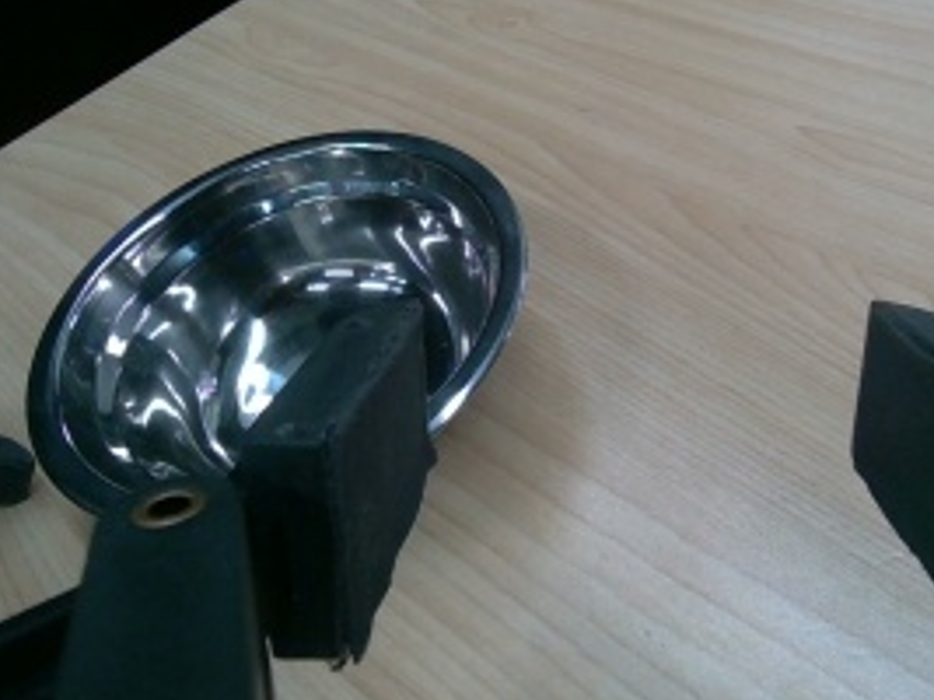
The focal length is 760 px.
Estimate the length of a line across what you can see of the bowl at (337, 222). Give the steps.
Physical size ≈ 13.3 cm
Edge pixels: (31, 363), (522, 250)
Size in the image = √((522 − 31)² + (363 − 250)²) = 504 px
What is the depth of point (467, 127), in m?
0.318
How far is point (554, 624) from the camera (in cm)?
18.4
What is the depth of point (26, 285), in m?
0.296
